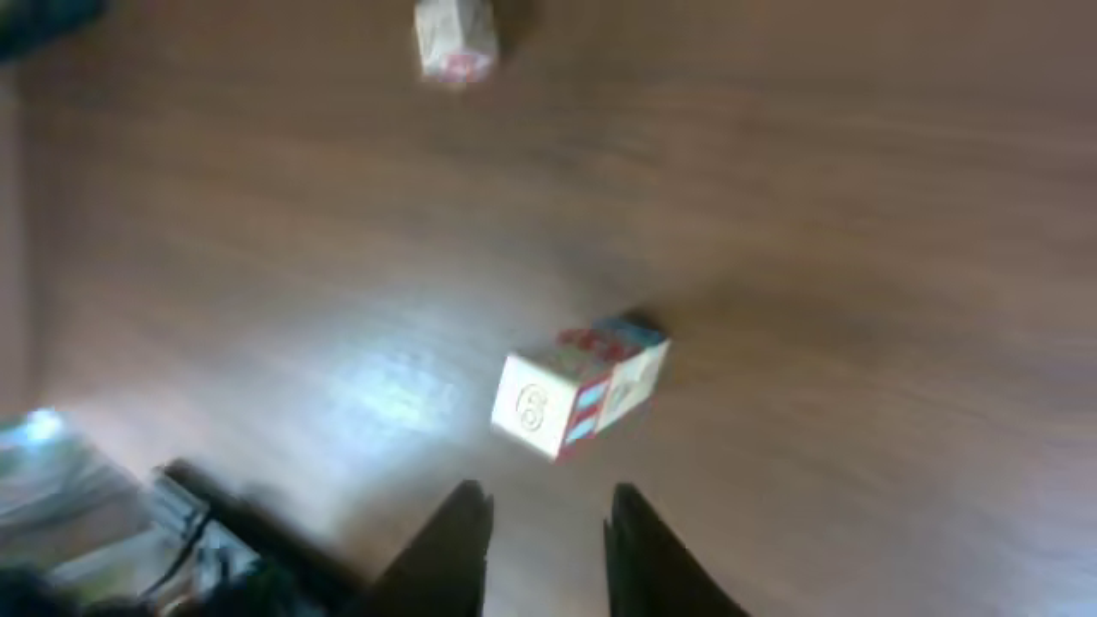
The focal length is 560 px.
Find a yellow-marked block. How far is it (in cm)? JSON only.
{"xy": [580, 386], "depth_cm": 19.0}
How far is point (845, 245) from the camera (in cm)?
22.0
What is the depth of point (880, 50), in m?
0.207
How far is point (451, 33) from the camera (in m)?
0.271
